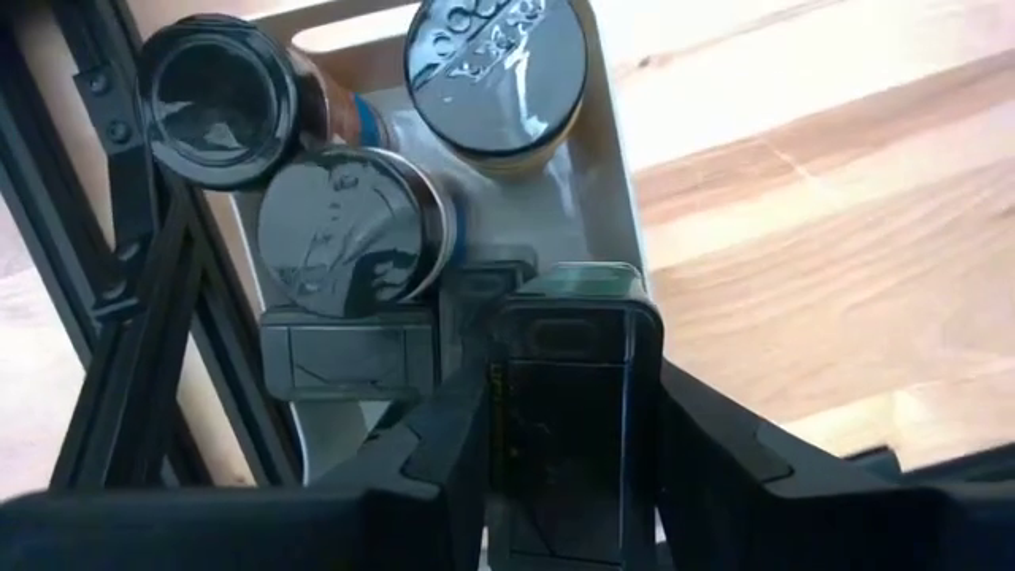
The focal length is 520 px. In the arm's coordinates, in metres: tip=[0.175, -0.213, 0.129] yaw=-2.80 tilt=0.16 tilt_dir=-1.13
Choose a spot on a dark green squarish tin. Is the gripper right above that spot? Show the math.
Dark green squarish tin: at (563, 398)
Where the gripper would land: (558, 379)
Error right in the picture ≈ -0.001 m
Error up in the picture ≈ 0.003 m
Picture right, in the arm's axes = (cos(yaw), sin(yaw)) = (cos(-2.80), sin(-2.80)) = (-0.942, -0.335)
Picture up, in the arm's axes = (-sin(yaw), cos(yaw)) = (0.335, -0.942)
Move = error right × picture right + error up × picture up = -0.001 × (-0.942, -0.335) + 0.003 × (0.335, -0.942) = (0.002, -0.002) m
Goal = tip + move = (0.175, -0.213) + (0.002, -0.002) = (0.177, -0.215) m
Distance to move = √(0.002² + (-0.002)²) = 0.003 m
Lined up (within 0.02 m)? 0.003 < 0.02, so yes
